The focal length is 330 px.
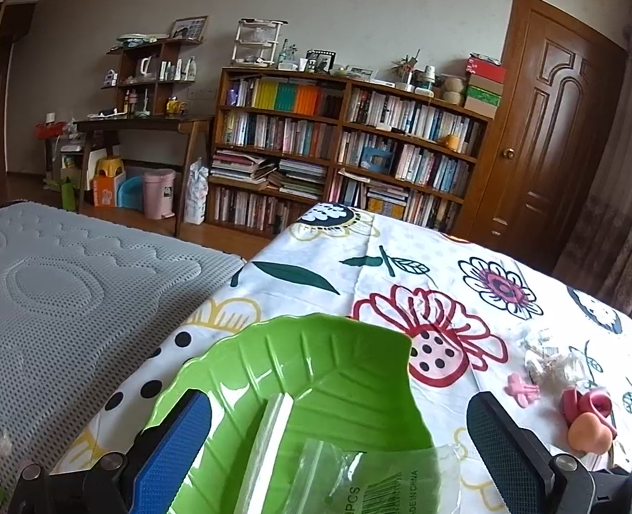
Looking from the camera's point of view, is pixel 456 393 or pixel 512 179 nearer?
pixel 456 393

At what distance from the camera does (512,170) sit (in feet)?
5.71

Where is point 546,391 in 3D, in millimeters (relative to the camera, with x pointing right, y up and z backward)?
(252, -139, -269)

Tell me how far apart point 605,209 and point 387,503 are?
6.739 feet

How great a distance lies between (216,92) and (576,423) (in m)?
2.44

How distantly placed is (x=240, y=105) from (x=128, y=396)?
2.03 m

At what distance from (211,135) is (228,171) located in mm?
277

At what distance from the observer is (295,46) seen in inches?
69.55

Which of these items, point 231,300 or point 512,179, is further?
point 512,179

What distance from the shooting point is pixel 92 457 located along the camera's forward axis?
15.2cm

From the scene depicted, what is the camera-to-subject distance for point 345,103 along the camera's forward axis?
1.69m

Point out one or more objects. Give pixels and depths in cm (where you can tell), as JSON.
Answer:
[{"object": "green leaf-shaped dish", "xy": [283, 364], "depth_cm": 24.9}, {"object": "white strip", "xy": [260, 480], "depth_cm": 15.6}, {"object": "flat clear zip bag", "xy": [368, 506]}]

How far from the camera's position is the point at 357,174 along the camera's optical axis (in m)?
1.85

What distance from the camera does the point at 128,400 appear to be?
202 mm

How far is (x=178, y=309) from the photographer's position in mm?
779

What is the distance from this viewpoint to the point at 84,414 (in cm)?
45.6

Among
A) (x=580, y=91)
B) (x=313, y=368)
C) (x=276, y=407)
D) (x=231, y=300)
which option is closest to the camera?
(x=276, y=407)

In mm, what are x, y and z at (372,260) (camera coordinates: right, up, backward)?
(78, -4, -448)
